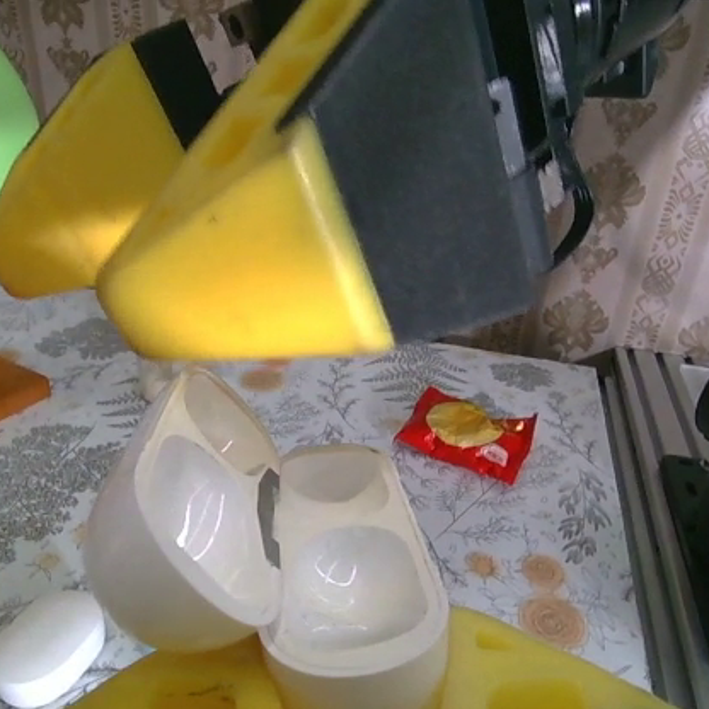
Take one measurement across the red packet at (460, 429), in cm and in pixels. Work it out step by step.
Real size ~ 9.7 cm
Edges: (412, 413), (528, 452)
Size in pixels = sqrt((528 - 412)**2 + (452 - 413)**2) = 122 px
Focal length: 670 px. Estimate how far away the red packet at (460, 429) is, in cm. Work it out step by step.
Distance from the camera = focal length * real size / size in pixels = 670 * 9.7 / 122 = 53.3 cm
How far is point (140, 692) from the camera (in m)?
0.067
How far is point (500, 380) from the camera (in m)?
0.628
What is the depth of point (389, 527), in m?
0.075
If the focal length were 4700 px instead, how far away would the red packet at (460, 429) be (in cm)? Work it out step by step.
Distance from the camera = focal length * real size / size in pixels = 4700 * 9.7 / 122 = 373.7 cm
